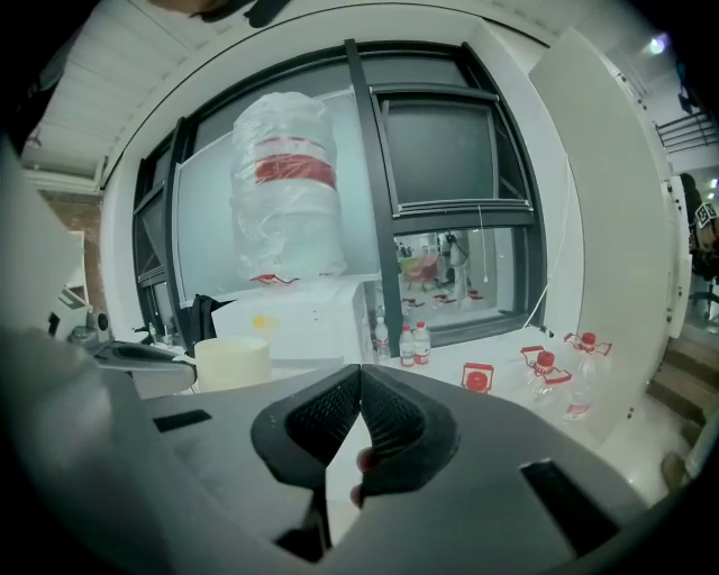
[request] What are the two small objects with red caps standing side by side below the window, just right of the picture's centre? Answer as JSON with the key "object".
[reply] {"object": "small plastic bottles"}
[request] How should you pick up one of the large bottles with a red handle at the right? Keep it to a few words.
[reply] Grip its red handle, keep it upright
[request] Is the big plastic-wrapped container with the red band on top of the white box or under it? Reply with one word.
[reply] on
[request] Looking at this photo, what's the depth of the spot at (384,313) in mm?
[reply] 795 millimetres
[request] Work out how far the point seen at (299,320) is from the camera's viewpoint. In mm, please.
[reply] 244 millimetres
